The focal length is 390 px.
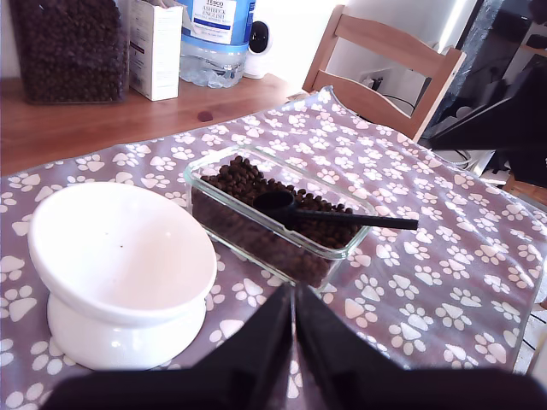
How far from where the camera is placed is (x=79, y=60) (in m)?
0.547

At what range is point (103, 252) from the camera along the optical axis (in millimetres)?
305

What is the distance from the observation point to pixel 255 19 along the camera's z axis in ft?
2.630

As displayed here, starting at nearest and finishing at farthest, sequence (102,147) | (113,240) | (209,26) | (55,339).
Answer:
(55,339)
(113,240)
(102,147)
(209,26)

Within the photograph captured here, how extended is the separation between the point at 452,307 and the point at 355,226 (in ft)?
0.462

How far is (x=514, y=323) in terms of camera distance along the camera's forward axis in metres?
0.413

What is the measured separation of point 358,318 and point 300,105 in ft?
1.660

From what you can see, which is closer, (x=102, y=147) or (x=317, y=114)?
(x=102, y=147)

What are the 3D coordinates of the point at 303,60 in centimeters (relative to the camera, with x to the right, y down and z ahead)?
(6.1, -37.6, 97.4)

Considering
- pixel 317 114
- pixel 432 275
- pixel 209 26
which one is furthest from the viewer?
pixel 317 114

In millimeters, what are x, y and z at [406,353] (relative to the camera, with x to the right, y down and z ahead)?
(114, 129, 348)

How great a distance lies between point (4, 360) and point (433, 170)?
639mm

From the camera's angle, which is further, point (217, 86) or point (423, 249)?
point (217, 86)

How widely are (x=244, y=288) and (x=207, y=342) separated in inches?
2.66

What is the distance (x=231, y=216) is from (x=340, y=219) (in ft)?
0.352

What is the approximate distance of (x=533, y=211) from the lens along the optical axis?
63.6 cm

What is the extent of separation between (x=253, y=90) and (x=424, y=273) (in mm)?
522

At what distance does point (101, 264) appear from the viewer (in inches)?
11.74

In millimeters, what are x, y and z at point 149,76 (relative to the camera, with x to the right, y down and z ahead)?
(-210, -216, 630)

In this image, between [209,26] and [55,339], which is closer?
[55,339]

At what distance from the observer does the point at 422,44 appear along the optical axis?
0.826 metres

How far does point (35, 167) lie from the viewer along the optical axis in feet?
1.419

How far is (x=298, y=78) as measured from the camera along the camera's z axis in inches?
39.29
